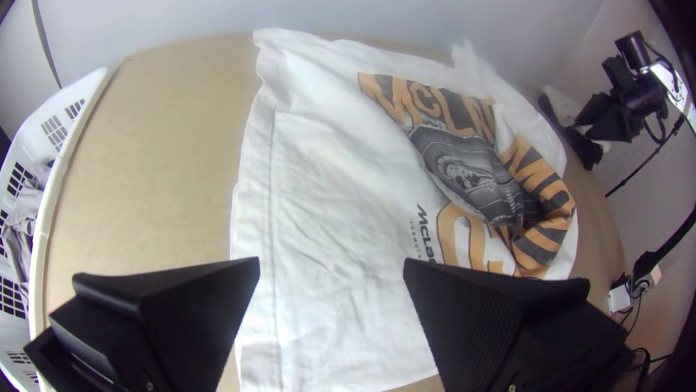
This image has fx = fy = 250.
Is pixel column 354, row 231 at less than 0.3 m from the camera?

yes

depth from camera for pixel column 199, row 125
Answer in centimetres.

Around 24.8 cm.

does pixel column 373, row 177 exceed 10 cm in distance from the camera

yes

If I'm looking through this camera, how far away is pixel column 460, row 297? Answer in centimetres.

The camera is 6.5 cm from pixel column 460, row 297.

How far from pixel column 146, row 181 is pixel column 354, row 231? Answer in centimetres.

Looks like 21.4 cm.

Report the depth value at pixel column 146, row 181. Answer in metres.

That's 0.205 m.

